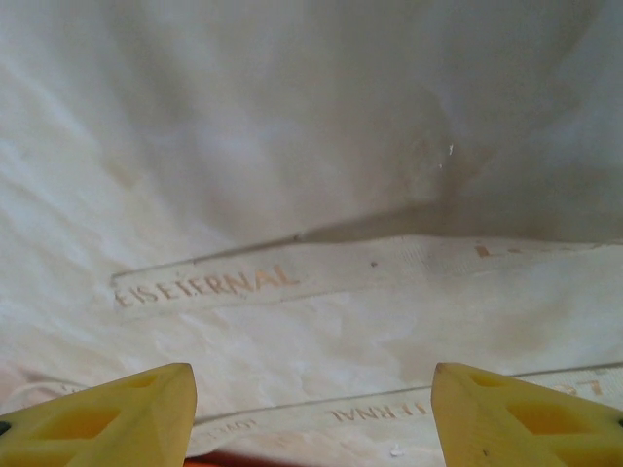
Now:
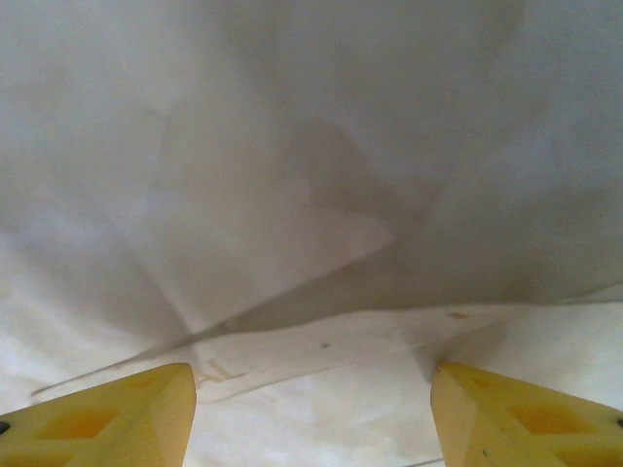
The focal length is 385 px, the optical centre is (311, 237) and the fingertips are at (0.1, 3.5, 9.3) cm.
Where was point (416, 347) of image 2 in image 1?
[444, 277]
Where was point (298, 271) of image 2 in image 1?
[372, 200]
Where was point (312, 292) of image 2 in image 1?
[378, 218]
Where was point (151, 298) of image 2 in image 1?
[246, 207]
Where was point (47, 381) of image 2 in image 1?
[128, 267]
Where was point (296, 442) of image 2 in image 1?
[318, 353]
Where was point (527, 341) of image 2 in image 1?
[531, 284]
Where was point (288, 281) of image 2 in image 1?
[362, 207]
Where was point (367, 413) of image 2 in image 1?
[385, 334]
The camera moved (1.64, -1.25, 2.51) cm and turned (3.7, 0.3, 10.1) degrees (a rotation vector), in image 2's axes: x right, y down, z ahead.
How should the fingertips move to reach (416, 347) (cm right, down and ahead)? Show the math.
Match in image 1: (444, 277)
Lens distortion: small
Without the rotation = (444, 277) rotated by (-3.7, -0.3, -10.1) degrees = (450, 278)
Disparity in y = 278 - 347 = -69 px
Pixels from centre = 278 - 237 = 41 px
Depth = (focal length * move down - pixels from centre * move ahead) / disparity = (385 * (-1.25) - 41 * 2.51) / (-69) = (-481.25 - 102.91) / (-69) = -584.16 / (-69) = 8.5 cm
Right of the camera = (x - centre x) * depth / focal length = (416 - 311) * 8.5 / 385 = 2.3 cm
Down from the camera = (y - centre y) * depth / focal length = (347 - 237) * 8.5 / 385 = 2.4 cm
Offset = (right, down, depth) - fingertips = (2.3, 2.4, 8.5) - (0.1, 3.5, 9.3) = (2.2, -1.1, -0.8) cm
Between the fingers? maybe
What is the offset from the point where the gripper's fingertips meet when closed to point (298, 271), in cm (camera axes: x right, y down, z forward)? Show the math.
Match in image 1: (372, 200)
Lens distortion: small
Without the rotation = (372, 200) rotated by (-3.7, -0.3, -10.1) degrees = (364, 215)
Disparity in x = 364 - 298 = 66 px
Pixels from centre = 364 - 311 = 53 px
Depth = (focal length * move right - pixels from centre * move ahead) / disparity = (385 * 1.64 - 53 * 2.51) / 66 = (631.4 - 133.03) / 66 = 498.37 / 66 = 7.6 cm
Right of the camera = (x - centre x) * depth / focal length = (298 - 311) * 7.6 / 385 = -0.3 cm
Down from the camera = (y - centre y) * depth / focal length = (271 - 237) * 7.6 / 385 = 0.7 cm
Offset = (right, down, depth) - fingertips = (-0.3, 0.7, 7.6) - (0.1, 3.5, 9.3) = (-0.4, -2.8, -1.7) cm
Between the fingers? no
